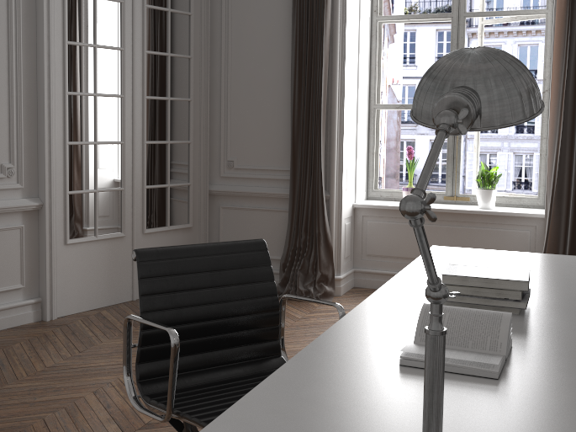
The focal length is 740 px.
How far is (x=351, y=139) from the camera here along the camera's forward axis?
19.3 ft

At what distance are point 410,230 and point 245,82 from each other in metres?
1.77

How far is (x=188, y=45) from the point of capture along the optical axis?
577 cm

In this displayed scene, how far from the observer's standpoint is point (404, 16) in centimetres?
609

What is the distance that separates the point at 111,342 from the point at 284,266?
1752mm

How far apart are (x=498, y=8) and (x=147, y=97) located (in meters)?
4.91

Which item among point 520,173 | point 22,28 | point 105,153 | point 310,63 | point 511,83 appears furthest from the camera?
point 520,173

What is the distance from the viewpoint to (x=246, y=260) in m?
2.46

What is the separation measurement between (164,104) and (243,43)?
847 millimetres

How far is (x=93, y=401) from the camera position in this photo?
353 centimetres

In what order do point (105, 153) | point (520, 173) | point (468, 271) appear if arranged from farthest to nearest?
point (520, 173)
point (105, 153)
point (468, 271)

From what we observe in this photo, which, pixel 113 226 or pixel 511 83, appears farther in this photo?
pixel 113 226

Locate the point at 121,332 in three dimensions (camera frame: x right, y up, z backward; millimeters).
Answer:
(-1051, -731, -4704)

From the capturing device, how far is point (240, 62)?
5951 mm

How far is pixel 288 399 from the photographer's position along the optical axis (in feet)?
5.02

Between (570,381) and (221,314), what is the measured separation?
109cm

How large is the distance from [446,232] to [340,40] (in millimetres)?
1705

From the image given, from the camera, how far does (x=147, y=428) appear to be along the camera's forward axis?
3233 mm

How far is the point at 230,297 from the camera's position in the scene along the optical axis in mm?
2401

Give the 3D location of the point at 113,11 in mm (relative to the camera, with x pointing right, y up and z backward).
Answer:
(-1228, 1435, -5149)

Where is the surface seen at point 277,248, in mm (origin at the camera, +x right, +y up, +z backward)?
(-82, -262, -5998)

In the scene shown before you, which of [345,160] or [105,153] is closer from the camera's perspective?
[105,153]

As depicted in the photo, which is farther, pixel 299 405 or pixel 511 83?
pixel 299 405
